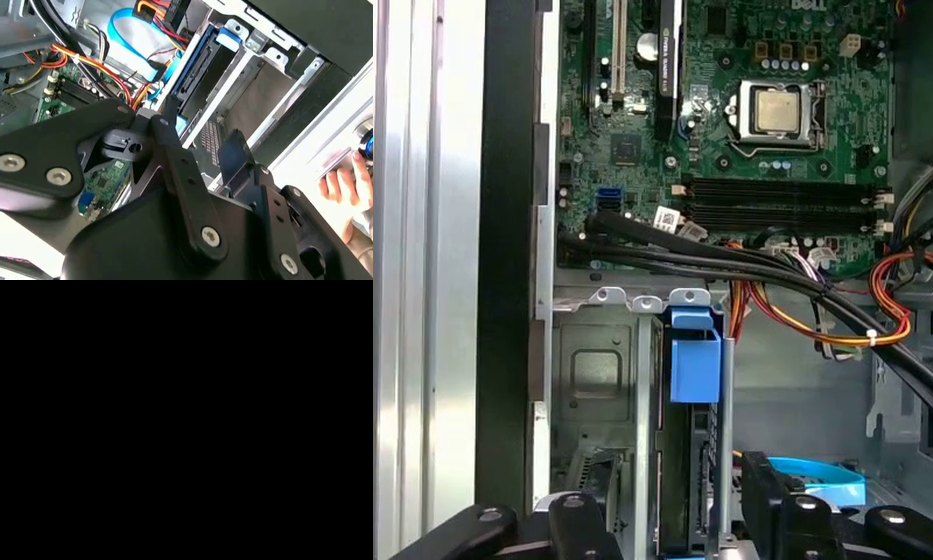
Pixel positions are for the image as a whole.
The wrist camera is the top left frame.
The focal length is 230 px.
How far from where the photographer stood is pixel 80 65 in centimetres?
24.5

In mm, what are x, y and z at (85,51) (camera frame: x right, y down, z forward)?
(-138, -118, 313)

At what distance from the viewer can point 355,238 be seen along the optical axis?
0.523 m

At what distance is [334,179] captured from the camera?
0.370 m

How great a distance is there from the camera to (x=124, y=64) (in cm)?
32.8

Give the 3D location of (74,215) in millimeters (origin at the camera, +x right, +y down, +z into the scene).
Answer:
(-33, 22, 67)

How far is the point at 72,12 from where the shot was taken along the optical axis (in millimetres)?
246

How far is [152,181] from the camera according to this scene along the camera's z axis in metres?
0.094

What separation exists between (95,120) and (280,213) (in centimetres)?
8.1

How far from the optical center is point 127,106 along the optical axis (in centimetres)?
11.1

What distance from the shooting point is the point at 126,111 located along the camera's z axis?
0.348 feet

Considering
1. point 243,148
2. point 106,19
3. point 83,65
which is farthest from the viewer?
point 106,19

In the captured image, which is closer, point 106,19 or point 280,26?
point 280,26

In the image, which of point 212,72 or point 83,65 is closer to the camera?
point 212,72

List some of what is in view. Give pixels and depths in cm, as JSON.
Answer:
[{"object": "disk", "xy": [195, 70], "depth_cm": 17.8}]

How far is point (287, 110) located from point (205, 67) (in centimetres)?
6.9

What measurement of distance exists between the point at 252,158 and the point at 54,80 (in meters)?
0.295

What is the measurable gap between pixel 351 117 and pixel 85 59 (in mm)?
381
